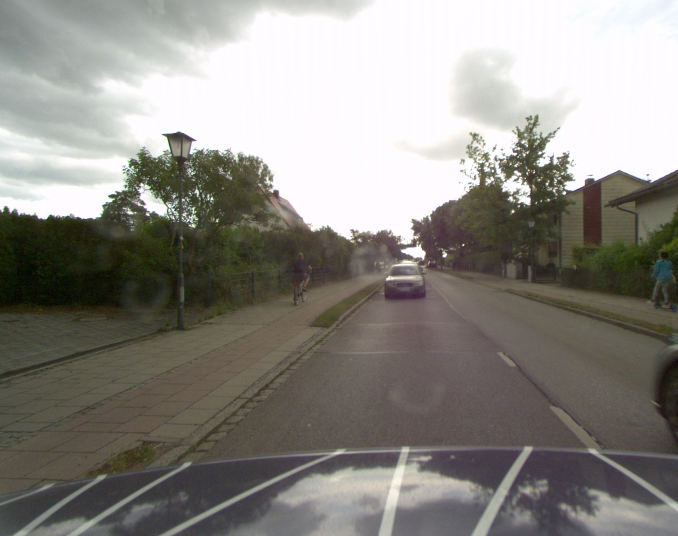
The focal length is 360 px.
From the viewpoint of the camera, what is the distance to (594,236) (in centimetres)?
2661

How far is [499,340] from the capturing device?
6983 millimetres

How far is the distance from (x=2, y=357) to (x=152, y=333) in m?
2.31

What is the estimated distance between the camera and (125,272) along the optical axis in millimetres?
11123

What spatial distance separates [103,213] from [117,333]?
45265mm

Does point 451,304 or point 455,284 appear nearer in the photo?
point 451,304

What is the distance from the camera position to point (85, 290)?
12485 mm

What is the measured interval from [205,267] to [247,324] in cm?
410

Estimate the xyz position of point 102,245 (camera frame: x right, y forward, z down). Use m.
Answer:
(-6.76, 12.32, -0.68)

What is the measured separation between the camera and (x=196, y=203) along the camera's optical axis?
10.4 meters

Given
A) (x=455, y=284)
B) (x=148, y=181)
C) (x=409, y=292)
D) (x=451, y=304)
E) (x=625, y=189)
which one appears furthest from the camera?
(x=625, y=189)

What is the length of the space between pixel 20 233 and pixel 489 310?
47.1 feet

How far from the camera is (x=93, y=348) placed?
7595 millimetres

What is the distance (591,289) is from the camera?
1405 centimetres

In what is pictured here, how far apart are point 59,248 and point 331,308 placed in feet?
26.7

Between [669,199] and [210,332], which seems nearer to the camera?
[210,332]

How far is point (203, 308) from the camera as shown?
38.3 ft

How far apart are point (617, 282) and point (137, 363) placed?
14.8 m

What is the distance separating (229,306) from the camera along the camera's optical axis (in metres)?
11.7

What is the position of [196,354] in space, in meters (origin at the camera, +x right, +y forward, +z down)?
(-2.38, 7.00, 1.52)

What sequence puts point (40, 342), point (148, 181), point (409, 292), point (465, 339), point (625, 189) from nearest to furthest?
point (465, 339), point (40, 342), point (148, 181), point (409, 292), point (625, 189)

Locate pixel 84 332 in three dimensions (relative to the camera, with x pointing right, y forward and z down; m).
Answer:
(-5.30, 9.02, 1.39)

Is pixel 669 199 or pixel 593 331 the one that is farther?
pixel 669 199
